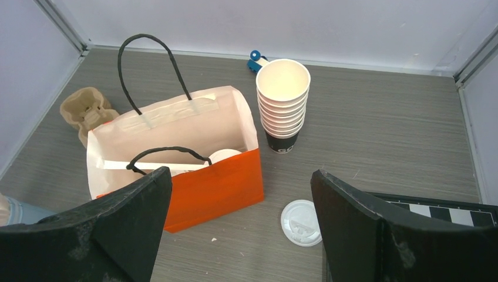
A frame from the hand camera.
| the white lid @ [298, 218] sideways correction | 0.11 m right |
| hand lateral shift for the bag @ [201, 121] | 0.07 m left |
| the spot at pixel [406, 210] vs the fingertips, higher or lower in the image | lower |
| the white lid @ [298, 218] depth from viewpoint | 0.52 m |
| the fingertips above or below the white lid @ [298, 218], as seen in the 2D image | above |
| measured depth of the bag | 0.42 m |
